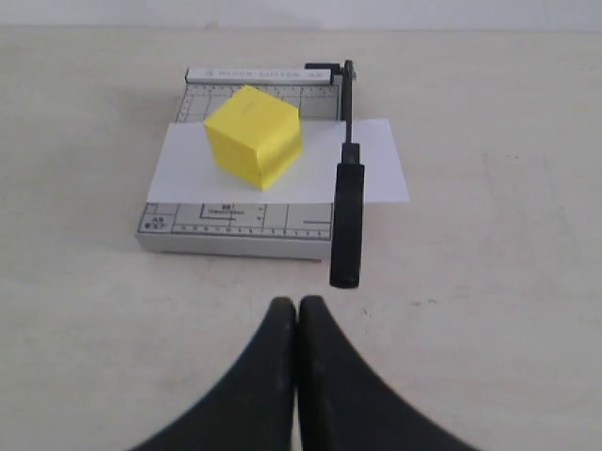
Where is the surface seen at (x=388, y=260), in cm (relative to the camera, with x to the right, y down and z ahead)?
(8.1, 5.0, 42.0)

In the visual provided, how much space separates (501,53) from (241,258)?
15.98 inches

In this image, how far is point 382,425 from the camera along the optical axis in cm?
6.5

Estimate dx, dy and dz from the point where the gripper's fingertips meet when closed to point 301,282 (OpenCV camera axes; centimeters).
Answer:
(0.2, 3.7, 29.5)

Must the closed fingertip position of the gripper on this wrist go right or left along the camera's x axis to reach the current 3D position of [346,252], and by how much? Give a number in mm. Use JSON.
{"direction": "right", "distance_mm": 29}

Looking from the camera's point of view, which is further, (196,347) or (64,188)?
(64,188)

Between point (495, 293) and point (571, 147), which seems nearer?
point (495, 293)

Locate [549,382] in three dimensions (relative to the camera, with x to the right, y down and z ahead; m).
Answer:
(0.188, 0.133, 0.351)

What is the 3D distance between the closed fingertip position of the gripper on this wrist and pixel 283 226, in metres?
0.286

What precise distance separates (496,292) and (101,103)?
49.1 cm

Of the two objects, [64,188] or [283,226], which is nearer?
[283,226]

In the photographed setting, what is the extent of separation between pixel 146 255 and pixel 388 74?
34.8 centimetres

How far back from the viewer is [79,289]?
1.402 feet

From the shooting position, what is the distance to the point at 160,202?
0.432 meters

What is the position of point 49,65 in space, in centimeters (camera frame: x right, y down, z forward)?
(-33.6, -18.9, 62.9)

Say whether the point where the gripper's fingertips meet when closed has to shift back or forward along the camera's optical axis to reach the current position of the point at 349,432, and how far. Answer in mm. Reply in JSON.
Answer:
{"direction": "back", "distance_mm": 58}

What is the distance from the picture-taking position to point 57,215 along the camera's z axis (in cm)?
47.9

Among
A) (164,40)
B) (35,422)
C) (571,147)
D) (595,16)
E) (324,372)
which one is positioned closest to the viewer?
(324,372)

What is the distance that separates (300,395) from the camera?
0.103 m

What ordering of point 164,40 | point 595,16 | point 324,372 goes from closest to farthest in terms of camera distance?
point 324,372, point 595,16, point 164,40

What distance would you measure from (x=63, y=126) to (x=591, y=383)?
586 mm

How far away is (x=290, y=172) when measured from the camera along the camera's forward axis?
0.440 metres

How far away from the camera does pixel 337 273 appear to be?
268 mm

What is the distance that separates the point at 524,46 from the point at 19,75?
65.0 cm

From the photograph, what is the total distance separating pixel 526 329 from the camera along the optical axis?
375mm

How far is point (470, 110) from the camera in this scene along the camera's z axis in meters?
0.518

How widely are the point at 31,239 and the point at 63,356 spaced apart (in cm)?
13.7
